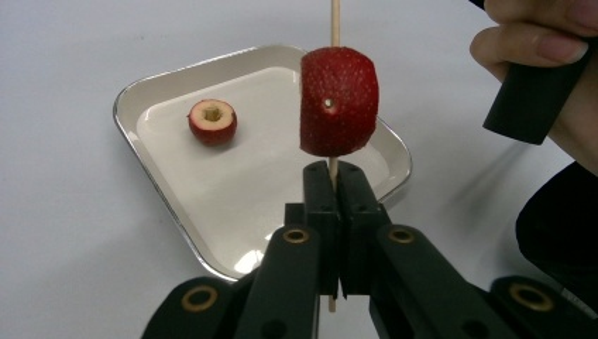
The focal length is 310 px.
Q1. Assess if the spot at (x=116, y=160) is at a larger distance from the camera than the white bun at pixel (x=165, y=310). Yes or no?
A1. No white bun in view, so I can't say.

